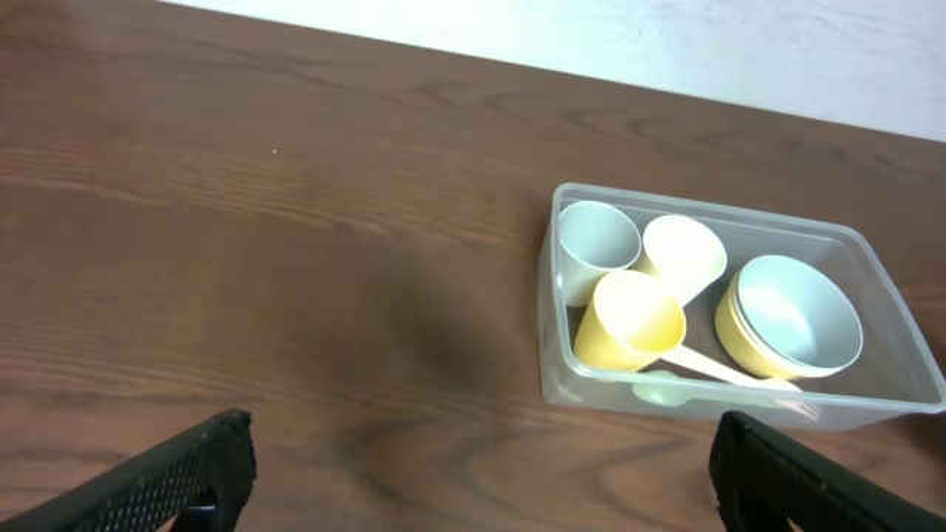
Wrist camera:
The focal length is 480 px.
Work out how far left or right the yellow cup located at 618,348 is from the claw.
(A) left by 4in
(B) right by 4in
B

how far is the yellow cup located at 618,348 in front of gripper along the direction its pointing
(A) 4in
(B) 6in
(C) 13in
(D) 9in
D

